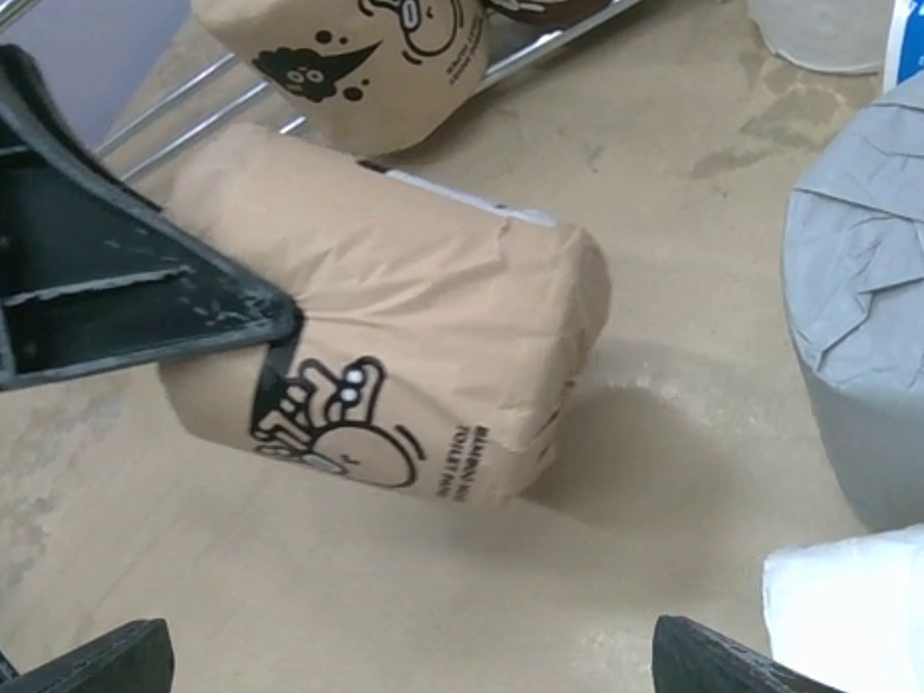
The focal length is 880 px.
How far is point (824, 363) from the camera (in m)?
0.19
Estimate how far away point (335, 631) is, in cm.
37.9
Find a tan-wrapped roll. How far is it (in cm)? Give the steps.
Pixel: (453, 289)
Edges: (321, 471), (410, 184)
Span in pixels = √((410 - 321)² + (471 - 184)²) = 300 px
Real span ≈ 9.3 cm
Depth = focal length · real span / span in pixels = 880 · 9.3 / 300 = 27.3 cm
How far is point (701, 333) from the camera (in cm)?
34.7
